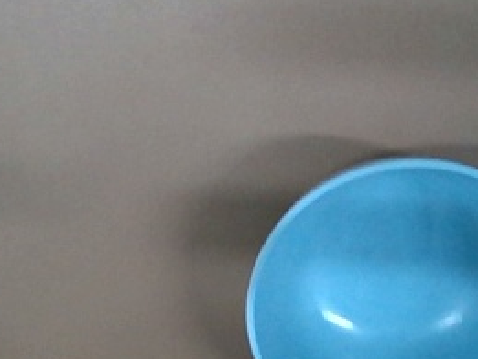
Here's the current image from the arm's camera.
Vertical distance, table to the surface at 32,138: 0 mm
